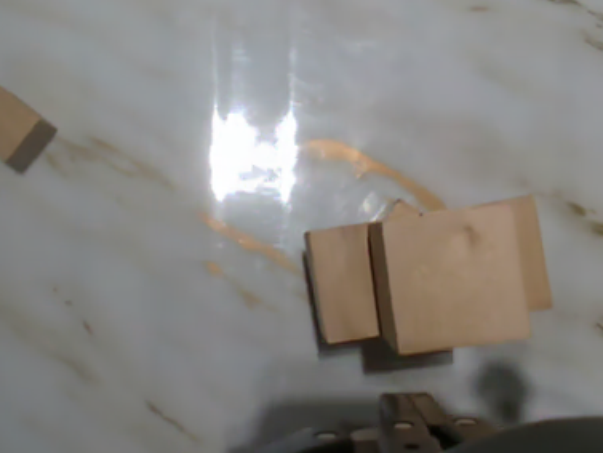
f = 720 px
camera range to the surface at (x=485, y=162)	41.3 cm
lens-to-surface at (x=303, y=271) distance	40.7 cm
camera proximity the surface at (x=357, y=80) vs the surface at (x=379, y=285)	The surface at (x=379, y=285)
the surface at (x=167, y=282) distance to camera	40.4 cm
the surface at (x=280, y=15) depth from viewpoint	41.3 cm
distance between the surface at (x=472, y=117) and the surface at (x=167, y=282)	19.6 cm
